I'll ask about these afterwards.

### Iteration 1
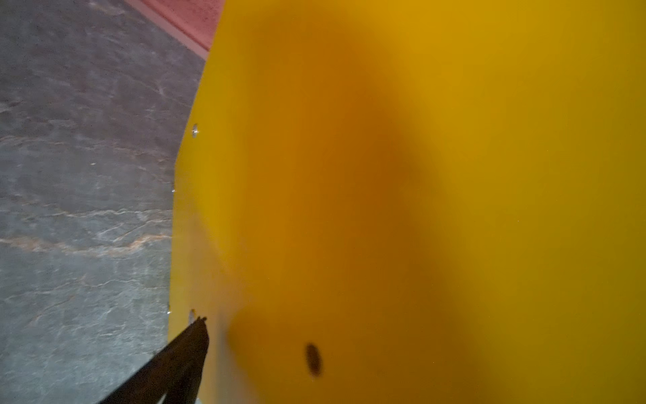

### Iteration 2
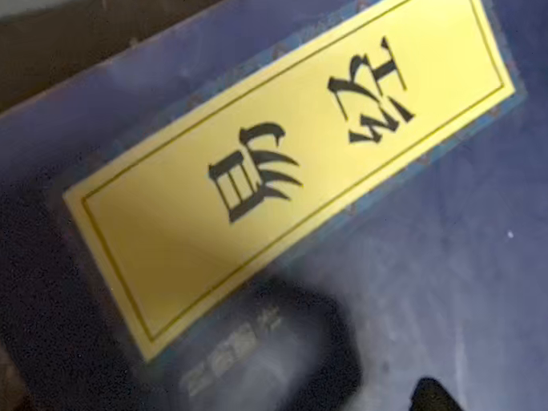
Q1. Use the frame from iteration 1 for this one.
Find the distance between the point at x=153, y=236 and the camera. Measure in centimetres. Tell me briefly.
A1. Approximately 25.8 cm.

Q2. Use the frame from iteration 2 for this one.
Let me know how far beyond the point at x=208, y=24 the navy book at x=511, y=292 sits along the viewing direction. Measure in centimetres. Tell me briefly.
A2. The navy book at x=511, y=292 is farther by 3.5 cm.

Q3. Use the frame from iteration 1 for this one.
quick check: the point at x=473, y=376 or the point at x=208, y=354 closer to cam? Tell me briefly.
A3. The point at x=473, y=376 is nearer the lens.

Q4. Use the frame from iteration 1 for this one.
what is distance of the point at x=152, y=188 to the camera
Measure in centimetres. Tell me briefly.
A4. That's 27.0 cm.

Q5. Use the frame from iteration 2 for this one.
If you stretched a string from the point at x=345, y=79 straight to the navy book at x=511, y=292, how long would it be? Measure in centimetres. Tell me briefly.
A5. Roughly 5.7 cm.

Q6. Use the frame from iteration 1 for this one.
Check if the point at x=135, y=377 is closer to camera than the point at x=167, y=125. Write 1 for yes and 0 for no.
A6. 1

